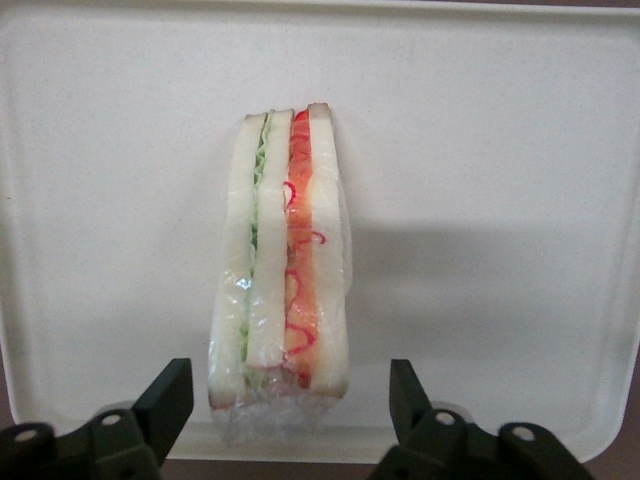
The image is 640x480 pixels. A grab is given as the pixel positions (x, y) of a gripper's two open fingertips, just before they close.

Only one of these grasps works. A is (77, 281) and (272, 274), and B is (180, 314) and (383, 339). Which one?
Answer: B

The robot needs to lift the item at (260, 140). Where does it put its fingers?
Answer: [[178, 290], [384, 308]]

